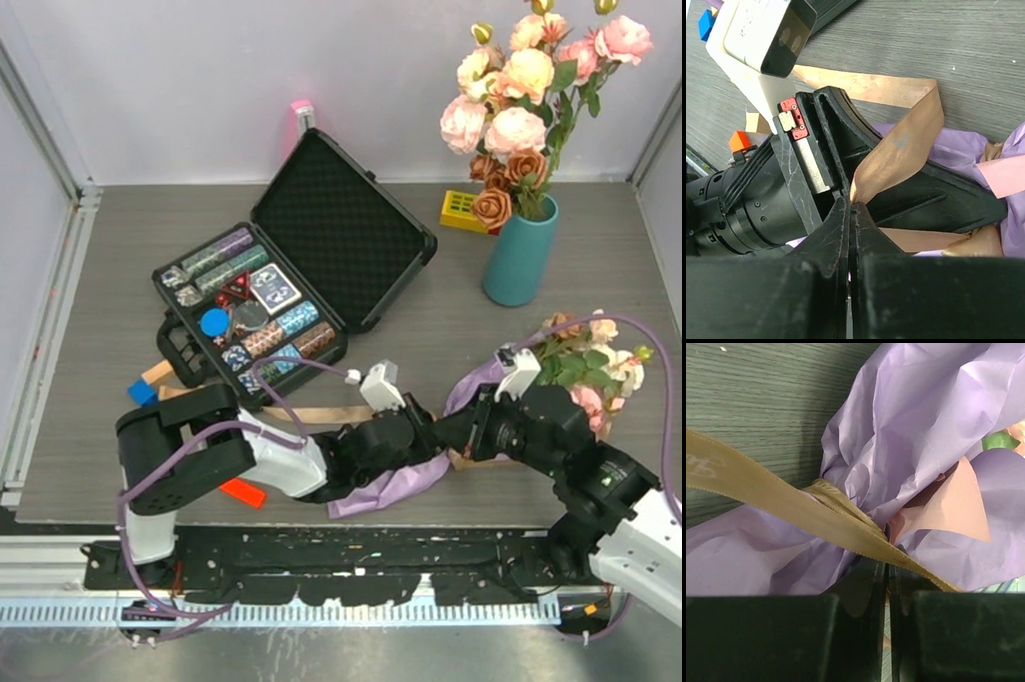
[request] What's the z-distance of the spot at pixel (901, 457) from the camera?
[reply] 0.142 m, roughly.
[request] What's the depth to the spot at pixel (864, 467)?
[reply] Around 0.145 m.
[request] Tell me the distance between the spot at pixel (781, 424) and the spot at pixel (856, 364).
[reply] ~0.072 m
[request] Out of the spot at pixel (901, 385) and the spot at pixel (864, 569), which one is the farther away?
[reply] The farther one is the spot at pixel (901, 385).
[request] How far is the spot at pixel (781, 424) from me, looking through this camera?
[reply] Close to 0.155 m.
[request] Say the depth of the spot at pixel (927, 642).
[reply] It's 0.031 m away.
[request] How long would a straight line from the spot at pixel (901, 385) to the spot at pixel (901, 457) be?
[reply] Just about 0.039 m.
